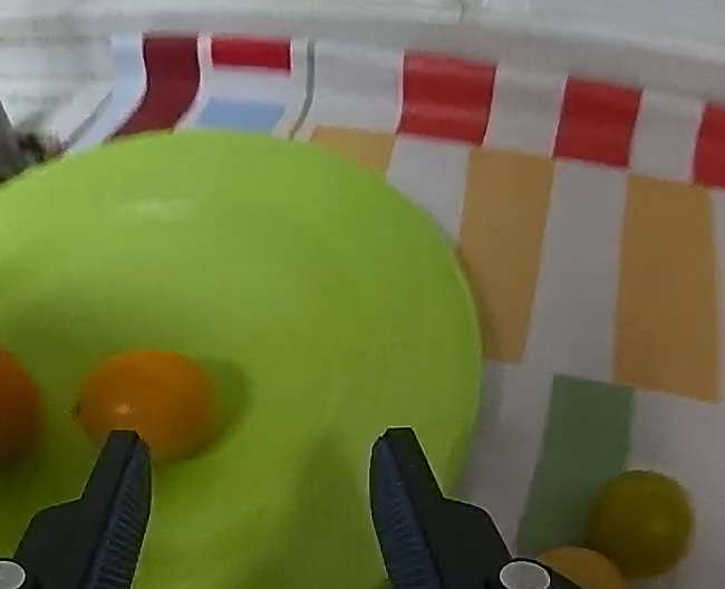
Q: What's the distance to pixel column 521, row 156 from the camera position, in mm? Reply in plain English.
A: The range from the camera to pixel column 521, row 156 is 281 millimetres.
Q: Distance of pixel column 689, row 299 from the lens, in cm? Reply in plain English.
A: Relative to the camera, pixel column 689, row 299 sits at a depth of 22.5 centimetres.
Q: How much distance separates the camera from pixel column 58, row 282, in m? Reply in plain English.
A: Along the camera's viewing axis, pixel column 58, row 282 is 0.237 metres out.
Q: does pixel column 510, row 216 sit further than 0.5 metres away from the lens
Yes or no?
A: no
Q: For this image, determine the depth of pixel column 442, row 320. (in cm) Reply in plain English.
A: Measured from the camera, pixel column 442, row 320 is 20.2 centimetres away.
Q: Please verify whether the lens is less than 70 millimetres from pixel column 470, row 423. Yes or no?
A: no
